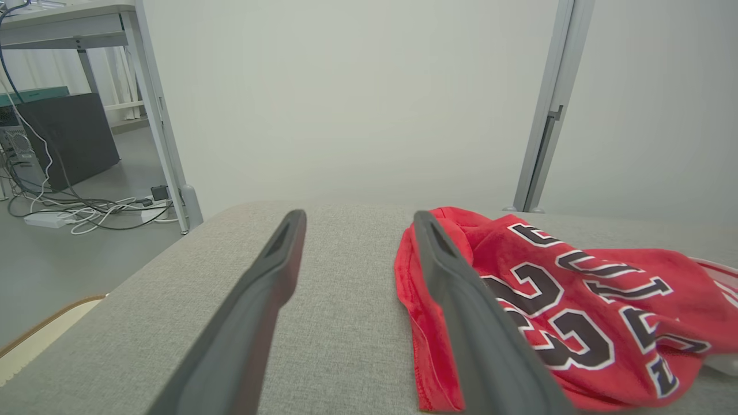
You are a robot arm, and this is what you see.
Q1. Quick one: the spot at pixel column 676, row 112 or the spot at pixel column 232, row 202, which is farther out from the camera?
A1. The spot at pixel column 232, row 202.

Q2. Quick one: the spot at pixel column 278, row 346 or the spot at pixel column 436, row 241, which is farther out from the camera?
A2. The spot at pixel column 278, row 346.

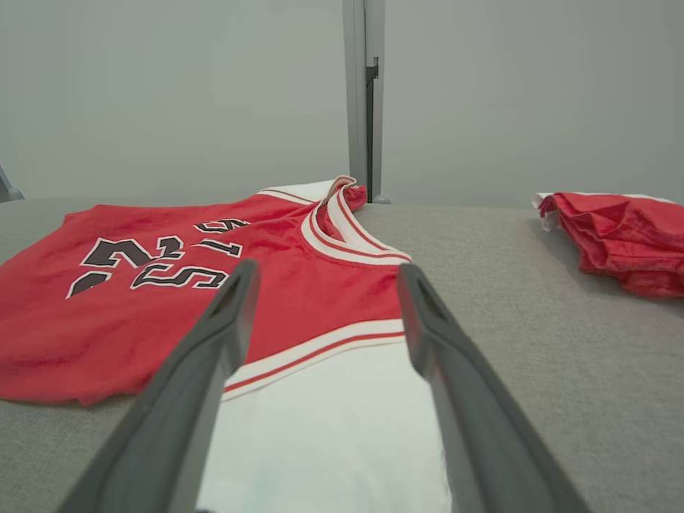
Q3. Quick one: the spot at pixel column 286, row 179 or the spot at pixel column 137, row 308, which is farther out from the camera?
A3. The spot at pixel column 286, row 179.

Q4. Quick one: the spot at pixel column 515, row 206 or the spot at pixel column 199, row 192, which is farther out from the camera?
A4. The spot at pixel column 199, row 192.

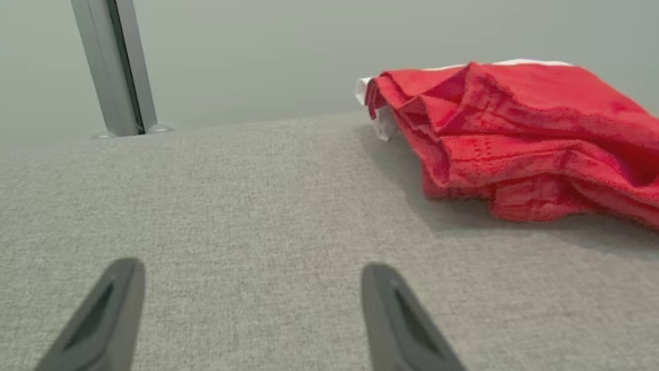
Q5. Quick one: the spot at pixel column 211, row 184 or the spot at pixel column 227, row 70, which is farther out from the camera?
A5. The spot at pixel column 227, row 70.

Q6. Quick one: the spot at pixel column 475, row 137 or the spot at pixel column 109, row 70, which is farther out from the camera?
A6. The spot at pixel column 109, row 70.

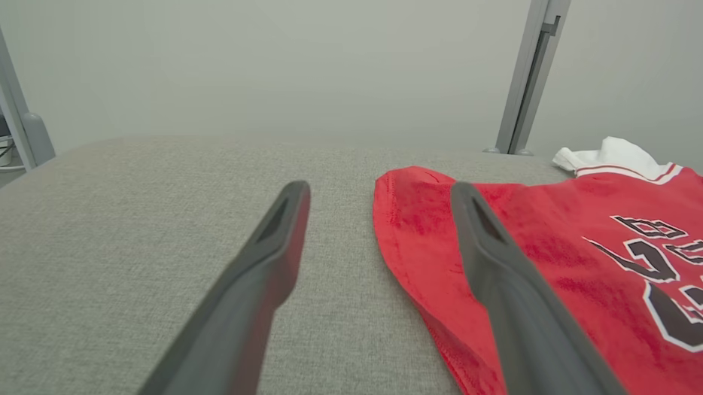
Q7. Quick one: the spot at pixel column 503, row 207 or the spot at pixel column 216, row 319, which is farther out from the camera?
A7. The spot at pixel column 503, row 207.

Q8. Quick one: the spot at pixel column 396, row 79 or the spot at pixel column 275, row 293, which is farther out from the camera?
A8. The spot at pixel column 396, row 79.

